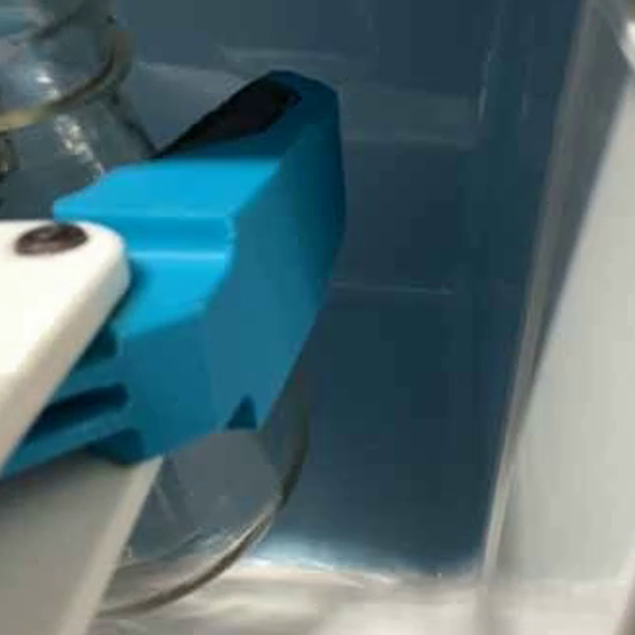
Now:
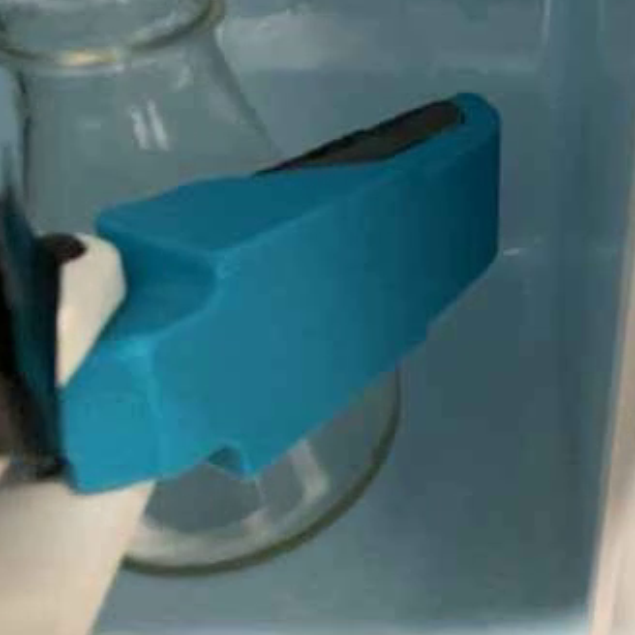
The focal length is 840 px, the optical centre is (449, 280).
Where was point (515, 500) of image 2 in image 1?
[423, 476]
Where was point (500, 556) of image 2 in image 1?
[409, 515]
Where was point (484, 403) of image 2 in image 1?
[403, 406]
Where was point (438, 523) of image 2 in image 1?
[362, 490]
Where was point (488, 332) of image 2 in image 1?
[408, 354]
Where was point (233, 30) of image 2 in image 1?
hidden
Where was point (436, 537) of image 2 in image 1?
[360, 500]
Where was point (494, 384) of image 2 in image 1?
[411, 392]
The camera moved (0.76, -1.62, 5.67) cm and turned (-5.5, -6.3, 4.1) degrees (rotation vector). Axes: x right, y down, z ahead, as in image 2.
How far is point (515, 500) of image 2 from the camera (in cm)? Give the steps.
Same point in image 1: (423, 476)
Lens distortion: small
Corrected for the turn = (423, 476) rotated by (5.5, 6.3, -4.1) degrees = (526, 391)
Shift in y = 391 − 500 = -109 px
Pixels from centre = 391 − 280 = 111 px
Depth = (focal length × move down − pixels from centre × move ahead) ÷ shift = (840 × (-1.62) − 111 × 5.67) ÷ (-109) = (-1360.8 − 629.37) ÷ (-109) = -1990.17 ÷ (-109) = 18.3 cm
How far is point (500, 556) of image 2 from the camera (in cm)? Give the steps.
Same point in image 1: (409, 515)
Lens distortion: small
Corrected for the turn = (409, 515) rotated by (5.5, 6.3, -4.1) degrees = (515, 429)
Shift in y = 429 − 556 = -127 px
Pixels from centre = 429 − 280 = 149 px
Depth = (focal length × move down − pixels from centre × move ahead) ÷ shift = (840 × (-1.62) − 149 × 5.67) ÷ (-127) = (-1360.8 − 844.83) ÷ (-127) = -2205.63 ÷ (-127) = 17.4 cm
